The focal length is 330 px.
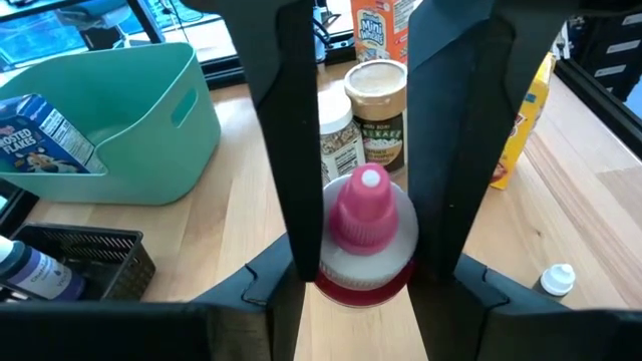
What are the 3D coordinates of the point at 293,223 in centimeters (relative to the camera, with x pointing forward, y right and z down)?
(6.5, -0.6, 0.8)

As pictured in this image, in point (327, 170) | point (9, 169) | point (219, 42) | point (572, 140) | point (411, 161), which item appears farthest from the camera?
point (219, 42)

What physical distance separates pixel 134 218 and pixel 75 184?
71 mm

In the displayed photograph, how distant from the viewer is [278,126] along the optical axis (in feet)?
0.194

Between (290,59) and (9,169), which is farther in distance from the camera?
(9,169)

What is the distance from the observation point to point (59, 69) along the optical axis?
1.489 feet

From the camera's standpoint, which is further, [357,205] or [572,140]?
[572,140]

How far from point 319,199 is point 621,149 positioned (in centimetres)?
39.6

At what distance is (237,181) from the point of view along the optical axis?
0.398m

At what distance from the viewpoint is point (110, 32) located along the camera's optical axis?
96.17 inches

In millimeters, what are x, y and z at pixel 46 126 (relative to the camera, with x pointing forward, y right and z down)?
(365, -315, -65)

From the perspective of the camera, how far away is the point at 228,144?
0.447 m

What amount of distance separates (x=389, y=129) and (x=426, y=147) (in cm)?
22.6

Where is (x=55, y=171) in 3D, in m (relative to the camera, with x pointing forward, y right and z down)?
(0.405, -0.338, -0.015)

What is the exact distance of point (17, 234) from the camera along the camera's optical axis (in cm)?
32.9

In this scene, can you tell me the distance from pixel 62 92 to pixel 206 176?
26.5cm

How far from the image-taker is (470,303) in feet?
0.208

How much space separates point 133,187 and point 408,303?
303 mm

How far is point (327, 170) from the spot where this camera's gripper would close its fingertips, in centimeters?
19.7

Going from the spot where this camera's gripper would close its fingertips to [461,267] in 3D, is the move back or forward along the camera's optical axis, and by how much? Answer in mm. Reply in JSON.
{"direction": "back", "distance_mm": 34}

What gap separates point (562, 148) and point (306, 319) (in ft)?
1.018

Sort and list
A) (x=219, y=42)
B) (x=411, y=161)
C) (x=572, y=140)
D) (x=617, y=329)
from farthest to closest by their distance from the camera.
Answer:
(x=219, y=42) > (x=572, y=140) > (x=411, y=161) > (x=617, y=329)

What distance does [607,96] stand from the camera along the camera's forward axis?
0.367m

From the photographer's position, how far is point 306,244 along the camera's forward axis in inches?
2.68

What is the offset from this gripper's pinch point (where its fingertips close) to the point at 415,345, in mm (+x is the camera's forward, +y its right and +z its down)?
(135, 59, 103)

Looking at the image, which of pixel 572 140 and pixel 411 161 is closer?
pixel 411 161

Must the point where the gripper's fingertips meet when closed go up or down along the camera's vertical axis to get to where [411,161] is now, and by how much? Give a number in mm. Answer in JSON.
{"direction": "up", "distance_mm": 25}
